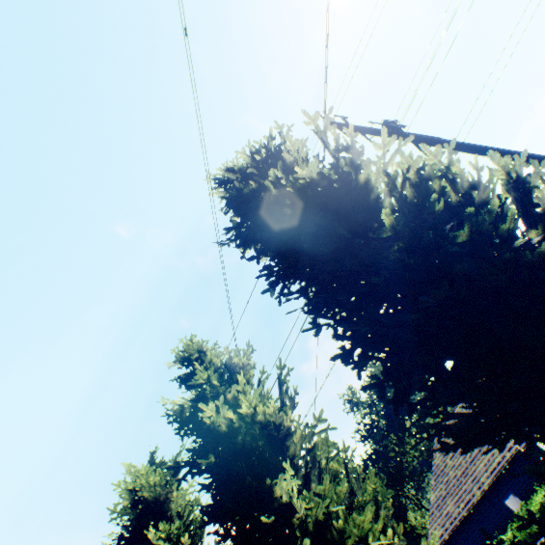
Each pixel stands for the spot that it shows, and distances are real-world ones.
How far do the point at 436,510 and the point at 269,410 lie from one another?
82.9ft

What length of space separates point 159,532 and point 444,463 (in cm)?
2413

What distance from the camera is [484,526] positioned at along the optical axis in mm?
20514

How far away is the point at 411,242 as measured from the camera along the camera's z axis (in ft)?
13.5

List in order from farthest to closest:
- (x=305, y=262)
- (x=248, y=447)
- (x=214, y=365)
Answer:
(x=214, y=365) > (x=248, y=447) > (x=305, y=262)

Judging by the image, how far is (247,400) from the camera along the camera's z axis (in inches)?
274

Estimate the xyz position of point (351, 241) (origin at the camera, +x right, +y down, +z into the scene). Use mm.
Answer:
(1208, -479, 4735)

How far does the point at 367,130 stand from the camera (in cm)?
867

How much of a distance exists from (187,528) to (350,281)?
10135mm

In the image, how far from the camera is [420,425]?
15.5ft

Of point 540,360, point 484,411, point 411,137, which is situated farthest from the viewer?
point 411,137

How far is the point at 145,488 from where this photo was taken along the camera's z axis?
10038 millimetres

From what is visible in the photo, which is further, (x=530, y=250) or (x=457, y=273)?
(x=457, y=273)

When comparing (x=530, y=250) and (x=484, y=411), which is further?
(x=484, y=411)

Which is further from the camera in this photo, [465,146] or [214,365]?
[214,365]

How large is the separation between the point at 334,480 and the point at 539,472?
5.64 meters

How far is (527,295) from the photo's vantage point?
3.26 m

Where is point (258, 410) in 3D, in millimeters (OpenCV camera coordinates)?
(-339, 3210, 7277)

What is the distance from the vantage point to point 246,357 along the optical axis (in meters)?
8.80

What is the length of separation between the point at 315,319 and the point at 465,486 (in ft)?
79.7

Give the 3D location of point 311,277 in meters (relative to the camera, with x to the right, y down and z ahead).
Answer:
(0.77, 0.09, 6.18)

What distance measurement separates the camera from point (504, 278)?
3.26m

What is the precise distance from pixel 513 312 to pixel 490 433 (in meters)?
1.58
